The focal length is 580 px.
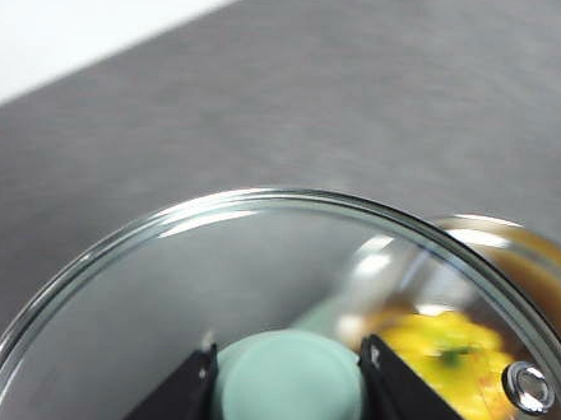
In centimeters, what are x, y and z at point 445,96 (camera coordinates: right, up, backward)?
(17.0, 11.7, -59.6)

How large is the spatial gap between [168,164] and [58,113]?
0.129 metres

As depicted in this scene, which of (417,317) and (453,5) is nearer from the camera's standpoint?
(417,317)

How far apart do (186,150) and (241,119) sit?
65 millimetres

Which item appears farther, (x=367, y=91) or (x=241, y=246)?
(x=367, y=91)

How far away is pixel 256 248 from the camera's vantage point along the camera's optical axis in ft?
0.551

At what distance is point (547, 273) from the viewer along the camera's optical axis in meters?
0.313

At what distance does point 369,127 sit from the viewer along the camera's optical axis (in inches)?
22.14

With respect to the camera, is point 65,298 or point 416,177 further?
point 416,177

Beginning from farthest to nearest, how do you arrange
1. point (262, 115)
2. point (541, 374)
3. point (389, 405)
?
point (262, 115) → point (541, 374) → point (389, 405)

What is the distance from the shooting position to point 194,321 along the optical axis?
15.8 centimetres

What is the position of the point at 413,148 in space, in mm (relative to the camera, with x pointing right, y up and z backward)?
(127, 59, -551)

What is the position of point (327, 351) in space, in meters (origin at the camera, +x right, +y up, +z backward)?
(0.009, -0.026, -0.107)

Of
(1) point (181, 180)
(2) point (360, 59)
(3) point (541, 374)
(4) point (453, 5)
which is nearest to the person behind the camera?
(3) point (541, 374)

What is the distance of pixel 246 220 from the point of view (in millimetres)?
171

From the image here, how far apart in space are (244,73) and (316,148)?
0.123 meters

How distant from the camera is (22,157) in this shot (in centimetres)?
52.5

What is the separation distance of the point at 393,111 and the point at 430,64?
0.288 feet

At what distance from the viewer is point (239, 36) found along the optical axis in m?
0.635

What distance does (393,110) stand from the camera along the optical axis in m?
0.579

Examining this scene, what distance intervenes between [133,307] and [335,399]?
7.4cm

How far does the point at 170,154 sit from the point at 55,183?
101 millimetres

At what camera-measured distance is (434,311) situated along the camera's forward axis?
15.5 centimetres
